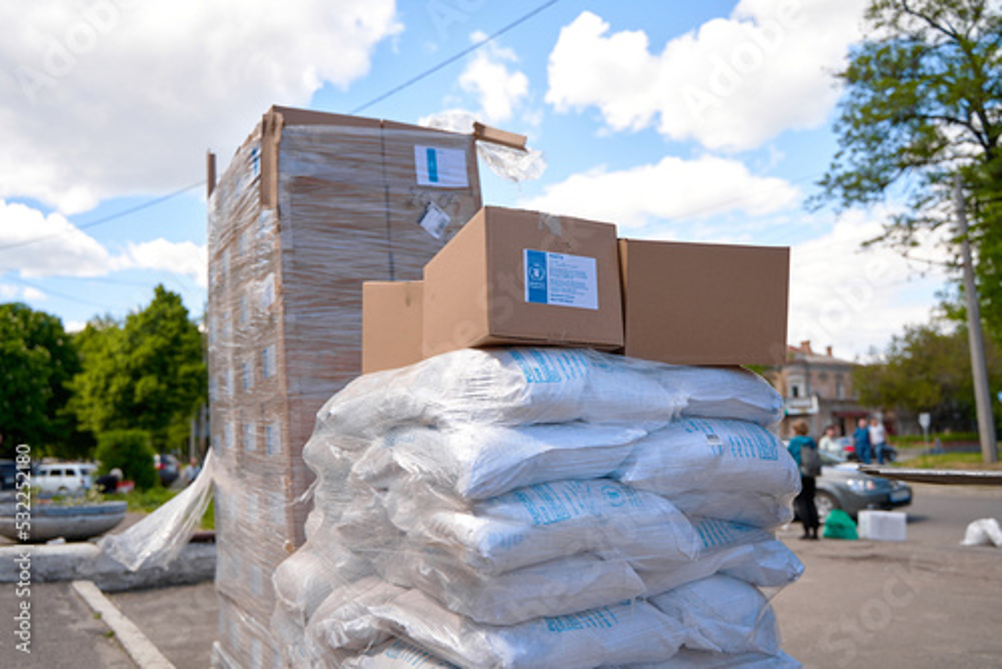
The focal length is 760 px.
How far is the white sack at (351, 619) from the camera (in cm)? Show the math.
Opposite edges: (309, 626), (405, 591)
Physical size ≈ 32.0 cm
Apparent size = √((405 − 309)² + (626 − 591)²) = 102 px
Distance from the camera = focal length × physical size ÷ apparent size = 760 × 32.0 ÷ 102 = 238.4 cm
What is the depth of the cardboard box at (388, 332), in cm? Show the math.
Opposite edges: (392, 281), (392, 369)
Physical size ≈ 32.4 cm
Apparent size = 369 − 281 = 88 px
Distance from the camera = focal length × physical size ÷ apparent size = 760 × 32.4 ÷ 88 = 279.8 cm
